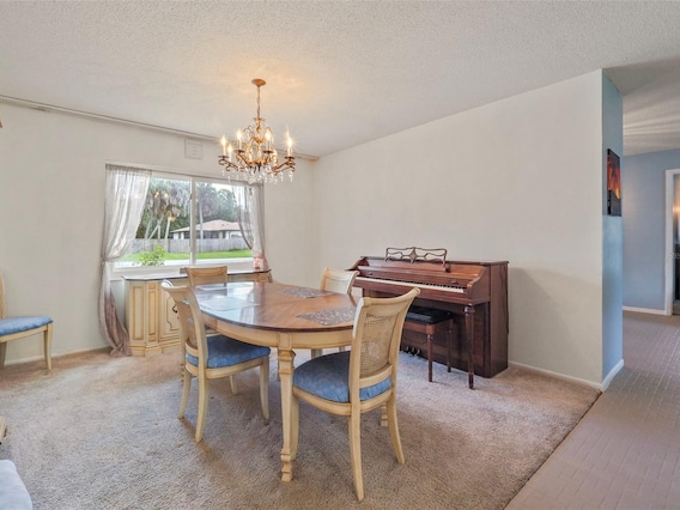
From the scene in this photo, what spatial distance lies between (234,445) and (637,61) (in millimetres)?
3888

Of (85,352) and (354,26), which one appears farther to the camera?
(85,352)

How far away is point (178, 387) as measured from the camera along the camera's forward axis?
112 inches

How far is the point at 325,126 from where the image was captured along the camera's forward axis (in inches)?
161

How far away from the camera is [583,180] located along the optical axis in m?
2.96

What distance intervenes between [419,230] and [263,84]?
231cm

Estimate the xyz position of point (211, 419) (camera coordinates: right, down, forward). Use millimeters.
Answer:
(-865, 1102, 2320)

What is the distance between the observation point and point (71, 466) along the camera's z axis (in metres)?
1.81

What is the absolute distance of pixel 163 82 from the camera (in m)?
2.87

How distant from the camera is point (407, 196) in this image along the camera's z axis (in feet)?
14.0

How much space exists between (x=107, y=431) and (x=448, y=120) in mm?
4028

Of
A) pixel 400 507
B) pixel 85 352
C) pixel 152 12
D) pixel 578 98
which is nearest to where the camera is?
pixel 400 507

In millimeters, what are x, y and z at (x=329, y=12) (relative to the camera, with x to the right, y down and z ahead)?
(-63, -1412, 2044)

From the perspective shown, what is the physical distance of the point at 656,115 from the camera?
393cm

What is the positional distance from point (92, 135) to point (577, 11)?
4358mm

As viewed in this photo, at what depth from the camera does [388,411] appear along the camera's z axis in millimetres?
1879

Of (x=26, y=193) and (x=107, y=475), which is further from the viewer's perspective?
(x=26, y=193)

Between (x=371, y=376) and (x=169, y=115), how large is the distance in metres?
3.41

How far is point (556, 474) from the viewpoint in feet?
6.02

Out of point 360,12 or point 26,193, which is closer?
point 360,12

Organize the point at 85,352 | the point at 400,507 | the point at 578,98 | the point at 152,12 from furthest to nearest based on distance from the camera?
the point at 85,352, the point at 578,98, the point at 152,12, the point at 400,507

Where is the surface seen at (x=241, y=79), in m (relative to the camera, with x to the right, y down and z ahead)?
(-0.81, -1.43, 2.84)

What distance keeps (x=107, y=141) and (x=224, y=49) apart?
89.2 inches
